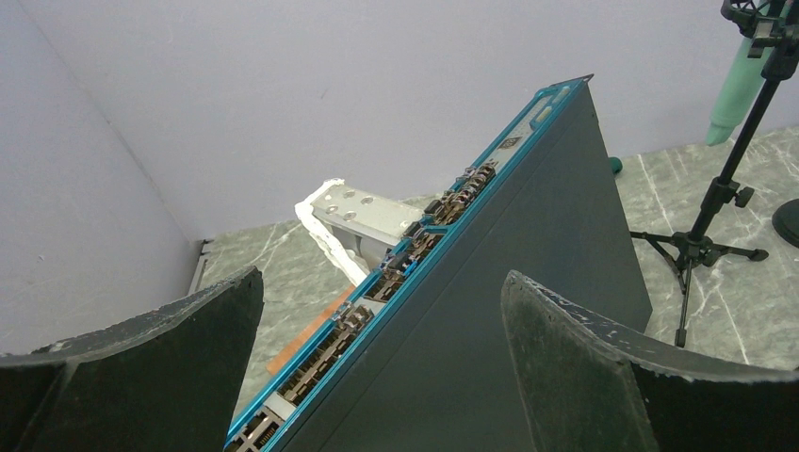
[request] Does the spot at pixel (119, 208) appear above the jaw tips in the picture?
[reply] yes
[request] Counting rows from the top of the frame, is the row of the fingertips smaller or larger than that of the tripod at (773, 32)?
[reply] larger
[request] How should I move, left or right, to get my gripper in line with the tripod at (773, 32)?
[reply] right
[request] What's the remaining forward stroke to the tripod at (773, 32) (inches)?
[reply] 10.6
